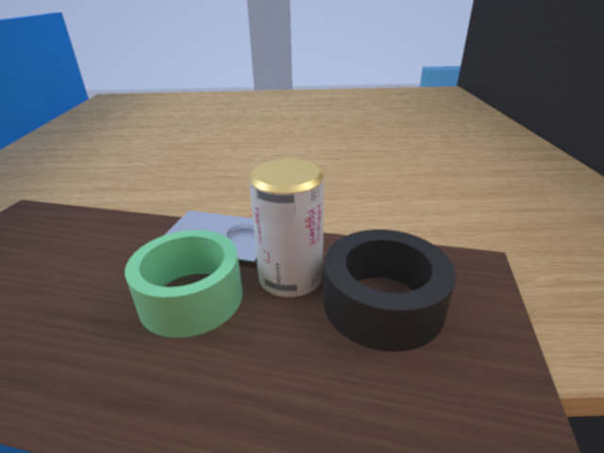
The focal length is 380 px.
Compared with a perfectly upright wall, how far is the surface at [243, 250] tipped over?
90°

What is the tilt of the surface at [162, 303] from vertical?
0°

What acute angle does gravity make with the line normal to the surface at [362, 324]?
90°

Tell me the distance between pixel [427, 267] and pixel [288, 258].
12.8 centimeters

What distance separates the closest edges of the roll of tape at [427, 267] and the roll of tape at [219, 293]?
8.0 centimeters

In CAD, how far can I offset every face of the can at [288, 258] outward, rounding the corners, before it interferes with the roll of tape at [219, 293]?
1.8 centimeters

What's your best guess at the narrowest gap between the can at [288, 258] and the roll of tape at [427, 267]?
0.7 centimeters

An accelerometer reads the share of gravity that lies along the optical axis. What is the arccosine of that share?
57°

